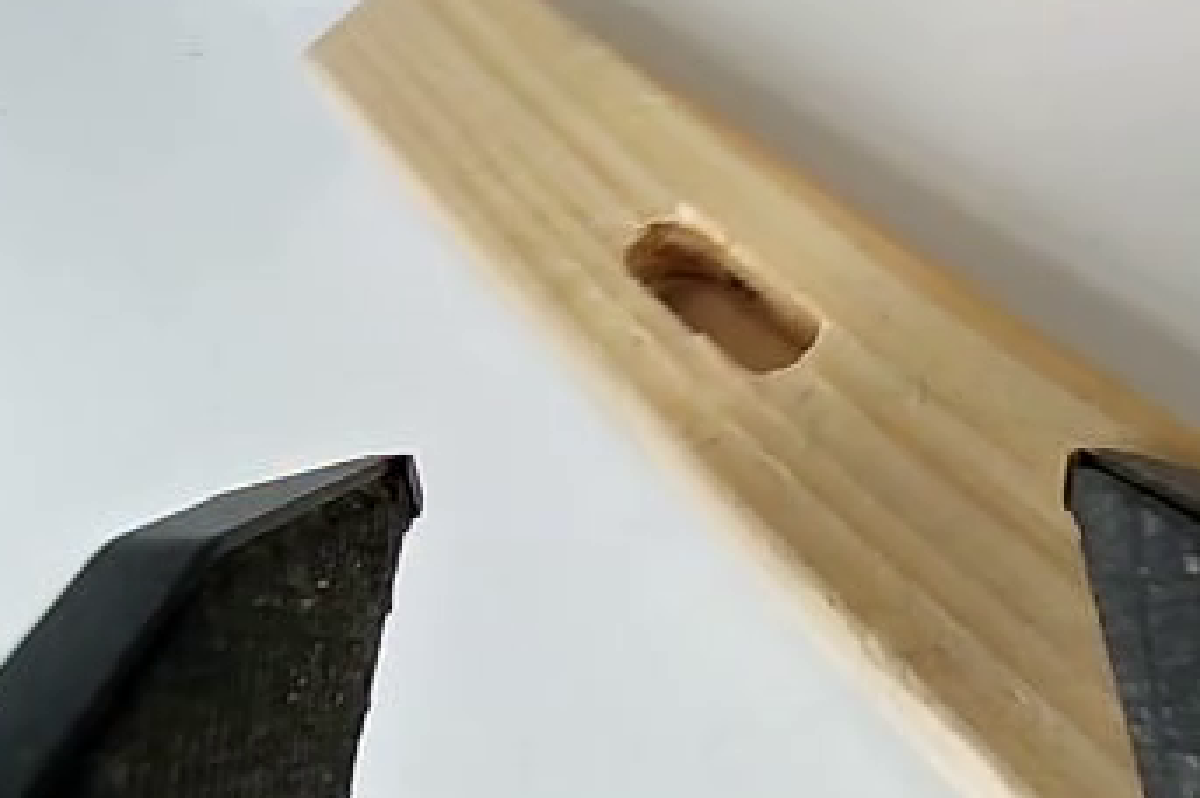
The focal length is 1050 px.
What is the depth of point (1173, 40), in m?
0.151
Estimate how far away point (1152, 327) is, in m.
0.127
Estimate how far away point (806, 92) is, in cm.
17.0
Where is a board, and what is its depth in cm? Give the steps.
Position in the image: (883, 428)
Endpoints: (774, 557), (1026, 330)
Apparent size = sqrt((1026 - 774)^2 + (557 - 330)^2) = 339 px
True size ≈ 3.9 cm
Distance from the camera = focal length * true size / apparent size = 1050 * 3.9 / 339 = 12.1 cm
